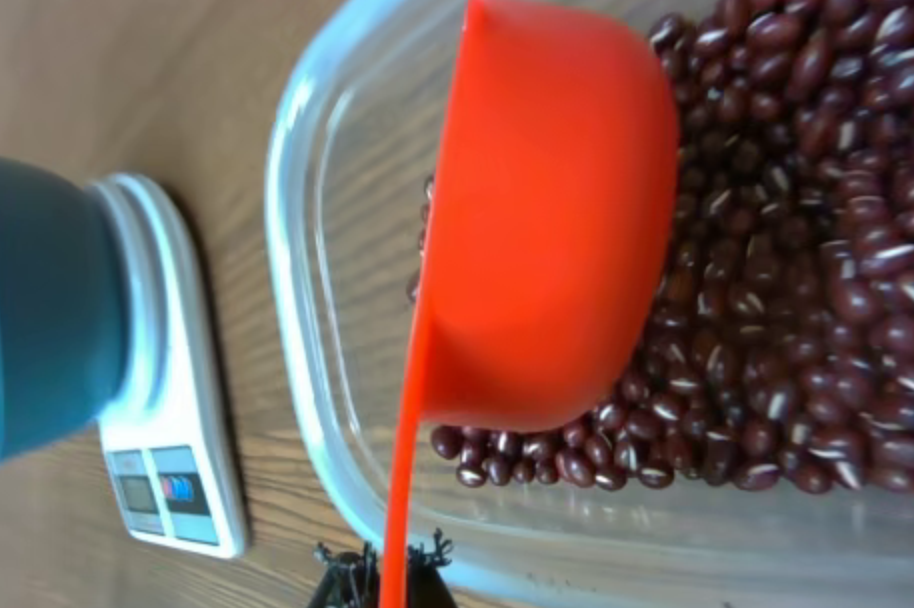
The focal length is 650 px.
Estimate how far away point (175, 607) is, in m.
0.43
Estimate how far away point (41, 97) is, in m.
0.56
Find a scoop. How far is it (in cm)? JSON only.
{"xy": [553, 201], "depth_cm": 9.2}
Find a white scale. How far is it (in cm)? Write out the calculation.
Pixel: (167, 435)
Endpoints: (119, 175), (186, 551)
Size in pixels = √((186 - 119)² + (551 - 175)²) = 382 px
Physical size ≈ 21.4 cm
Distance = focal length · physical size / size in pixels = 650 · 21.4 / 382 = 36.4 cm
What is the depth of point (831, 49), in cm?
11.1
